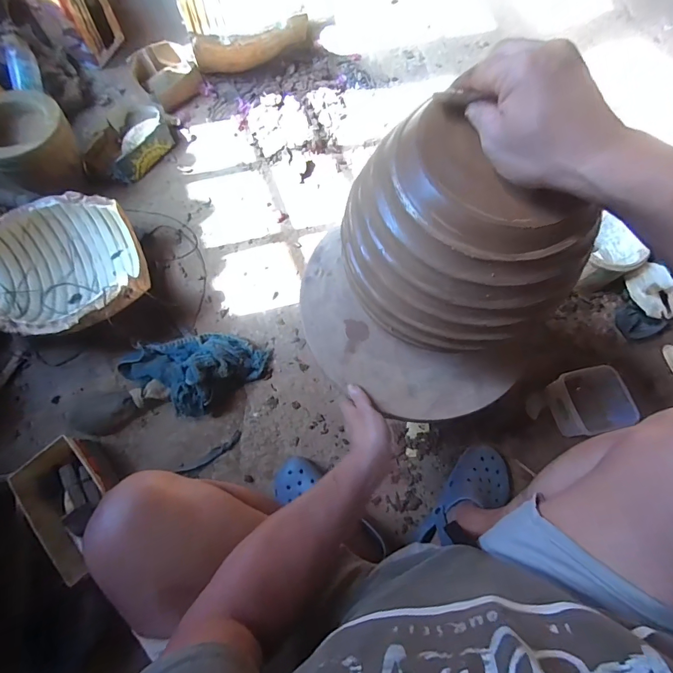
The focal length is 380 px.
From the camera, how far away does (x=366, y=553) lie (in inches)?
25.19

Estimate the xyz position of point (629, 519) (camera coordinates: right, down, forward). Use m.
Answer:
(0.308, 0.193, 0.399)

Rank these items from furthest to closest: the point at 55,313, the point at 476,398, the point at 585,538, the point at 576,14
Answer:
the point at 576,14 > the point at 55,313 > the point at 476,398 > the point at 585,538

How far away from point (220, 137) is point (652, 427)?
1.171 m

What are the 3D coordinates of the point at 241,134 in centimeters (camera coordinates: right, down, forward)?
(-27.3, -58.2, 109.2)

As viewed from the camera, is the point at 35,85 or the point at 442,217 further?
the point at 35,85

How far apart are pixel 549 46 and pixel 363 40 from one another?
136.6 cm

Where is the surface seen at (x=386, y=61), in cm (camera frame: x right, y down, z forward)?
(16.0, -88.9, 123.0)

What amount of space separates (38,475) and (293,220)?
0.778 metres

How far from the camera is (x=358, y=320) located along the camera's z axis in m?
0.625

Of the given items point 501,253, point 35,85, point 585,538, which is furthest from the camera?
point 35,85

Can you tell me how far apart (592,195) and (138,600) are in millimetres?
532

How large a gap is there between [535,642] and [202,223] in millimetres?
1029

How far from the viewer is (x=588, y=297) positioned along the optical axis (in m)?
0.944

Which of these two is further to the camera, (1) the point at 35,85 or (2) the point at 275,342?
(1) the point at 35,85

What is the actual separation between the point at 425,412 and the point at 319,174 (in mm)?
757

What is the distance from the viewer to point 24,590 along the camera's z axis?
0.663 m

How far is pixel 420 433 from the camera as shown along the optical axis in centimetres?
82.4

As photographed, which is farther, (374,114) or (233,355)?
(374,114)

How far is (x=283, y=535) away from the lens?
0.397 meters

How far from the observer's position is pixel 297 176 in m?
1.051

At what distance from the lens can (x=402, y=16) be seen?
136.4 centimetres

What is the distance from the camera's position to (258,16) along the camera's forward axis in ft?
4.072
